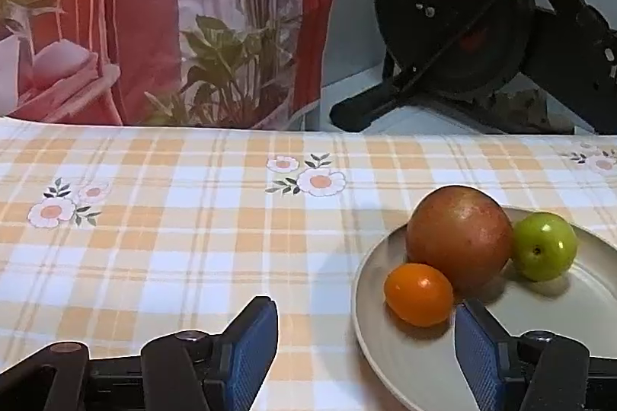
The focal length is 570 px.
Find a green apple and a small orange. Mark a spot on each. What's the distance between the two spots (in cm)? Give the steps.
Green apple: pixel (545, 245), depth ≈ 34.5 cm
Small orange: pixel (419, 293), depth ≈ 31.5 cm
Difference in the image plane ≈ 8.6 cm
Depth difference = 34.5 - 31.5 = 3.0 cm
Distance = sqrt(difference in the image plane^2 + depth difference^2) = sqrt(8.6^2 + 3.0^2) = 9.1 cm
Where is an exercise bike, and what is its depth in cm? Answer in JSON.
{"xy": [528, 19], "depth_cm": 128.1}
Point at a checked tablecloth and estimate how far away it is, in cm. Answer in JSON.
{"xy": [109, 240], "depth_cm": 37.0}
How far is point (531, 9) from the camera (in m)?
1.275
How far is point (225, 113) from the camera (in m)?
0.917
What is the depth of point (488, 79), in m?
1.423
